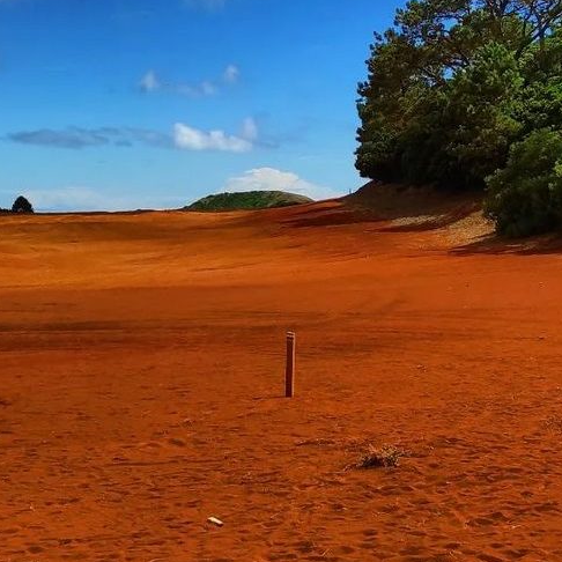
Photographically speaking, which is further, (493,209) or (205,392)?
(493,209)

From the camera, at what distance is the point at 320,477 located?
308 inches

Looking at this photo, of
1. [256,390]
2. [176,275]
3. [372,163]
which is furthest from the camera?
[372,163]

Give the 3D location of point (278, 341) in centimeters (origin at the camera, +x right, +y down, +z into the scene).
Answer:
(-7, 103, 1435)

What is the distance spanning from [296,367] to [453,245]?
66.2 feet

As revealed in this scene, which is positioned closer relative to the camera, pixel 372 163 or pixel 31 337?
pixel 31 337

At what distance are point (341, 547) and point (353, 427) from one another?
10.0ft

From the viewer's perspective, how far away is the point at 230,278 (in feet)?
83.4

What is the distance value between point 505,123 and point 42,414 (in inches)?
1183

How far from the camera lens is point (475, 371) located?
37.2ft

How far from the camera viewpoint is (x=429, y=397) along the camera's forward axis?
10.3 m

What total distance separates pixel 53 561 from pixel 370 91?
1683 inches

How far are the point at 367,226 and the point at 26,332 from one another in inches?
1194

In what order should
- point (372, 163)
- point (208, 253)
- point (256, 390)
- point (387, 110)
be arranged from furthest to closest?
point (372, 163) > point (387, 110) > point (208, 253) > point (256, 390)

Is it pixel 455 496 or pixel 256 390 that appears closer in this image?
pixel 455 496

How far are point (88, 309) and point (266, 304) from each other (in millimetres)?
4232

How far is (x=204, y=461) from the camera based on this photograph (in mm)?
8418

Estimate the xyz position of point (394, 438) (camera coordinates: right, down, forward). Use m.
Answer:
(1.14, 1.60, 8.77)

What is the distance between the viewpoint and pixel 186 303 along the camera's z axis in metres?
19.5

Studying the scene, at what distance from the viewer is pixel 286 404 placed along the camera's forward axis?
10.3 m

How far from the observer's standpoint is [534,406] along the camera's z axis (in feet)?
31.3

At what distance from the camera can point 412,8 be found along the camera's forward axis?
1656 inches

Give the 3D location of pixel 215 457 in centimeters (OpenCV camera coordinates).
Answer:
(-68, 179, 855)
